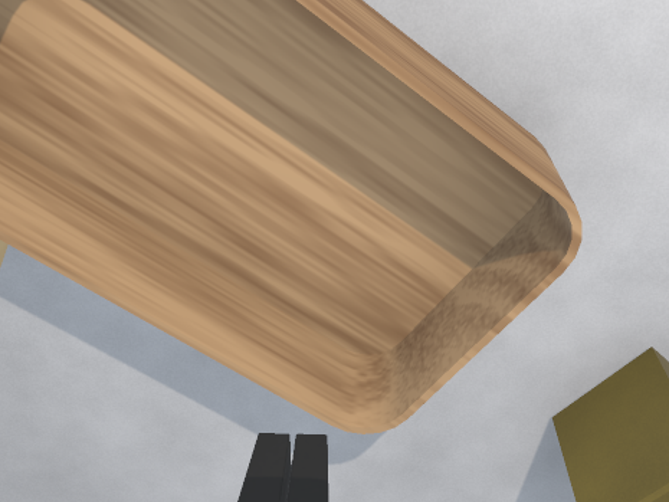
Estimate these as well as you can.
What is the distance between the block at (666, 448) and the tray at (246, 179), measured point to point?
=> 15.0 cm
Find the distance between the block at (666, 448) and the camera.
=> 19.9 cm
So how far away from us is the tray at (246, 179) in this picture?
=> 20.7 cm
How far from pixel (487, 206) is pixel (573, 318)?
=> 5.5 cm
dist pixel (307, 299) to pixel (502, 35)?
=> 10.3 cm
Which one is farther, camera-wise: pixel (53, 360) or pixel (502, 35)?
=> pixel (53, 360)
How far is pixel (307, 299) from where the picture was taken?
=> 22.8 cm
I'm checking: pixel (535, 107) further than 13 cm from the camera?
=> yes
